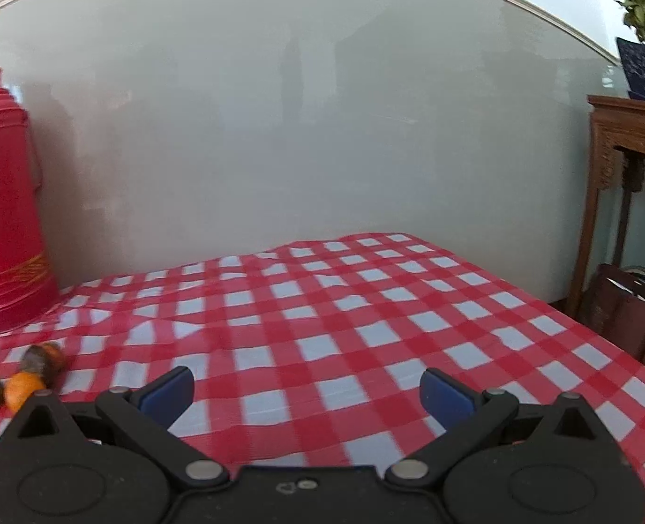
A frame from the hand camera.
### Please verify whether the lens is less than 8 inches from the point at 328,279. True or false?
false

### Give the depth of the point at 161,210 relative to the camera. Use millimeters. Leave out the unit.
479

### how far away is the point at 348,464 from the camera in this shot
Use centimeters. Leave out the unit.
17.3

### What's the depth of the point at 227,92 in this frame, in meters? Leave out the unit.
0.459

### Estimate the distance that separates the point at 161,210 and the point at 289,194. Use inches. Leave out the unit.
7.8

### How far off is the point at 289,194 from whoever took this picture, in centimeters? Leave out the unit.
53.4

